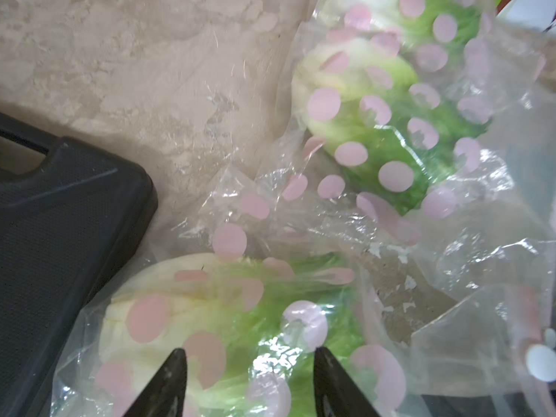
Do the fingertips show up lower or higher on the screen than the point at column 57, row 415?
Higher.

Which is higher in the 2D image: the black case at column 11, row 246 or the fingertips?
The black case at column 11, row 246.

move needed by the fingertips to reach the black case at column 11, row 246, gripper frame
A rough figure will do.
Left by 15 centimetres; up by 0 centimetres; forward by 7 centimetres.

